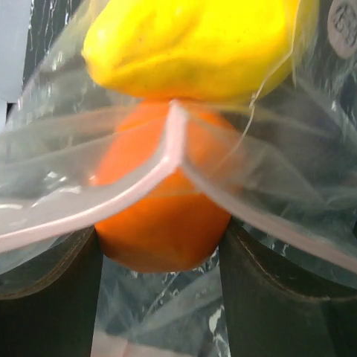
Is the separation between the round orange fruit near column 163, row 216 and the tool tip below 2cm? No.
